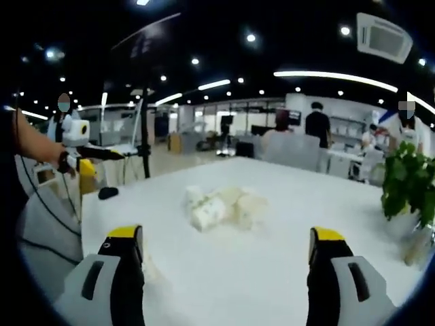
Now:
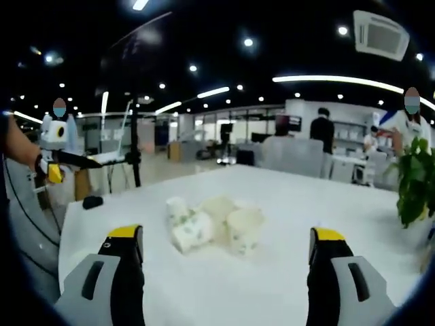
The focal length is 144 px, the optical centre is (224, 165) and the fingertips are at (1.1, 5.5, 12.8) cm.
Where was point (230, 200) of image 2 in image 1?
[238, 188]
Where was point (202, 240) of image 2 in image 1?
[217, 220]
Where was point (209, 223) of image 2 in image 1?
[222, 206]
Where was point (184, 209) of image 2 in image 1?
[201, 195]
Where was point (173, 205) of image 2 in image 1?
[192, 191]
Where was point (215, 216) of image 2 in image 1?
[226, 200]
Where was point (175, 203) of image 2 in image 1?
[194, 190]
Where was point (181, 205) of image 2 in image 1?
[198, 192]
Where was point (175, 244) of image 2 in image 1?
[194, 224]
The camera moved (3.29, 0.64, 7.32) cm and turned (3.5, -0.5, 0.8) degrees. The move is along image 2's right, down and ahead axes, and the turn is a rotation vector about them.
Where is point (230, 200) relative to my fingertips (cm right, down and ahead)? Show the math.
In image 1: (238, 188)
Lens distortion: too large to triangulate
Estimated depth ≈ 32.9 cm
Right of the camera ≈ 1.3 cm
Down from the camera ≈ 8.3 cm
Offset = (right, down, depth) − fingertips = (1.3, 8.3, 32.9) − (1.1, 5.5, 12.8) = (0.2, 2.8, 20.1) cm
Would the fingertips close on that exact spot? no
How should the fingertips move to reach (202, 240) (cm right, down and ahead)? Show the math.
In image 1: (217, 220)
Lens distortion: too large to triangulate
Estimated depth ≈ 26.4 cm
Right of the camera ≈ -4.4 cm
Down from the camera ≈ 15.5 cm
Offset = (right, down, depth) − fingertips = (-4.4, 15.5, 26.4) − (1.1, 5.5, 12.8) = (-5.5, 10.0, 13.6) cm
Would the fingertips close on that exact spot? no
